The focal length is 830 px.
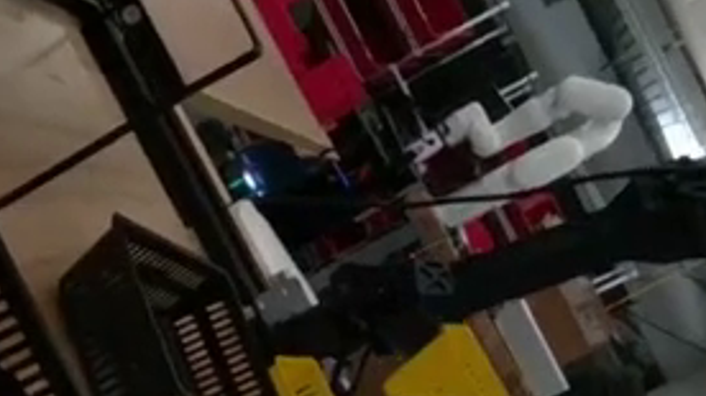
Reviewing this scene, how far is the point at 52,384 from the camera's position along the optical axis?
1.045 ft

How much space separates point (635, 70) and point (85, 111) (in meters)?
3.438

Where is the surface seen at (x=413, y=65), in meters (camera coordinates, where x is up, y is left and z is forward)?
(0.539, -0.249, 3.501)

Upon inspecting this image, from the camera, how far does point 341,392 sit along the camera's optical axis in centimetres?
76.6

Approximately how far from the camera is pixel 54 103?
1.951ft

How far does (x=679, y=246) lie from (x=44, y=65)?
513 millimetres

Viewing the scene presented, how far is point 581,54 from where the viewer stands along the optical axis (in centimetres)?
377.7

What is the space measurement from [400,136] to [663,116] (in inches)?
57.96

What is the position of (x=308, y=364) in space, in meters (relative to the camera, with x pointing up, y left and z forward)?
(-0.128, 0.034, 0.628)

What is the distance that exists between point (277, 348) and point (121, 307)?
0.328 metres

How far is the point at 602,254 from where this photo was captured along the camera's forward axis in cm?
69.5

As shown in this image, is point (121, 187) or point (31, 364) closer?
point (31, 364)

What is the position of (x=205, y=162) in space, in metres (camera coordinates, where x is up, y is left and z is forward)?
(0.034, 0.146, 0.839)

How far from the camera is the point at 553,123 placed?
2404mm

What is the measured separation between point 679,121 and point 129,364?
364.3cm

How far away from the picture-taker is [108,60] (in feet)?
2.422

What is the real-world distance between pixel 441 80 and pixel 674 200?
2.909 m

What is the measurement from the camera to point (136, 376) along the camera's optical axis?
425mm

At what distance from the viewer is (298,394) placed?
24.33 inches
